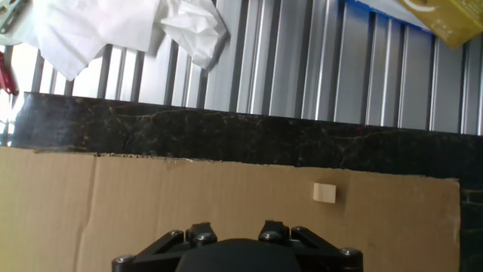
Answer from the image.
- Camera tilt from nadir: 5°
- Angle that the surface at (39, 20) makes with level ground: 15°
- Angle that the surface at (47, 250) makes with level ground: 1°
